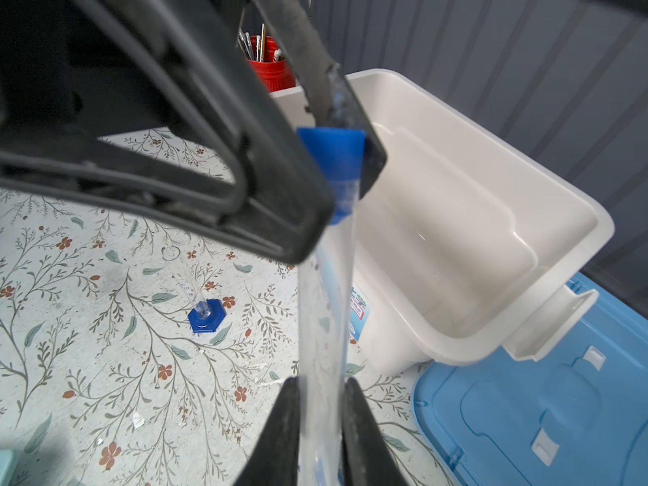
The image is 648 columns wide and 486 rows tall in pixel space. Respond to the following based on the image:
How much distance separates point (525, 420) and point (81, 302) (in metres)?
0.53

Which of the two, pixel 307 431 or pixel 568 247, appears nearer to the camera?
pixel 307 431

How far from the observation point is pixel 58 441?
0.855ft

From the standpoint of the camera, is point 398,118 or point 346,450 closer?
point 346,450

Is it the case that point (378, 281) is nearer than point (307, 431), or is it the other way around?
point (307, 431)

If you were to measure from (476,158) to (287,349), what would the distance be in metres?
0.31

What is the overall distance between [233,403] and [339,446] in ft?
0.84

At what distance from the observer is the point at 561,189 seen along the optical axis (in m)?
0.27

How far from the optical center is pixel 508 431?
0.29 metres

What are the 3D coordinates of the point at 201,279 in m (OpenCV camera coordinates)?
(-0.166, 0.046, 0.369)

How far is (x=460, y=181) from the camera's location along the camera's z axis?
352mm

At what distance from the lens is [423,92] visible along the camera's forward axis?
0.36 m

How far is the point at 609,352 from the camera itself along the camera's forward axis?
0.35 metres

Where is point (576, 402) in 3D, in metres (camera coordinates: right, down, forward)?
(0.284, 0.168, 0.312)

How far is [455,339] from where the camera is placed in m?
0.17

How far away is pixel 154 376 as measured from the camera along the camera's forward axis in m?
0.30

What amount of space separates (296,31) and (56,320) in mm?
427

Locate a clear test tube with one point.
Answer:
(326, 295)
